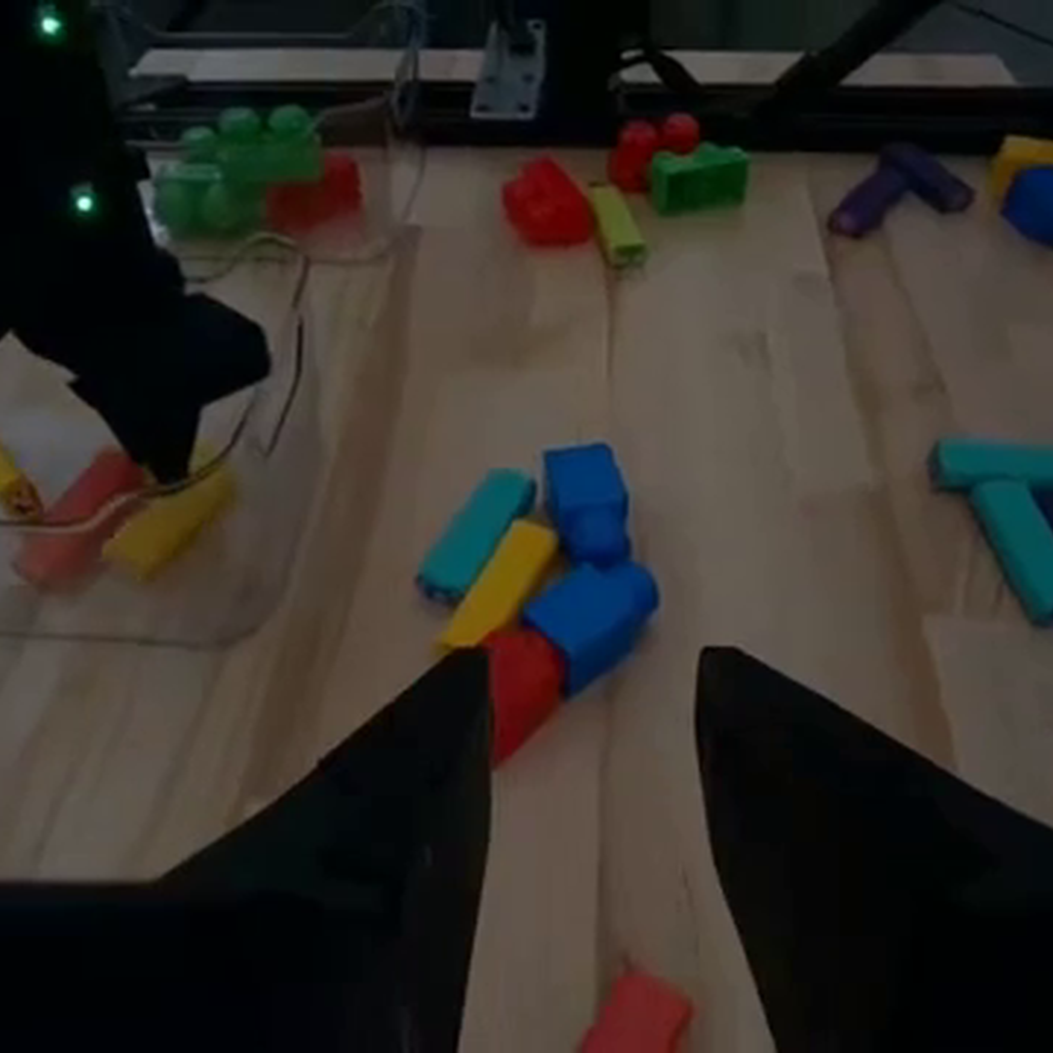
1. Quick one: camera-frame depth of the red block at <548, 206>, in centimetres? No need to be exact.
61 centimetres
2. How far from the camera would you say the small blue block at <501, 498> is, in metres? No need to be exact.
0.45 metres
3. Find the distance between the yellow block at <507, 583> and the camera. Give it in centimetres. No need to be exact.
41 centimetres
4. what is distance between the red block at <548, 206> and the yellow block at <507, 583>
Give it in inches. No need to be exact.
12 inches
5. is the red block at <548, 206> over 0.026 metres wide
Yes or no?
yes
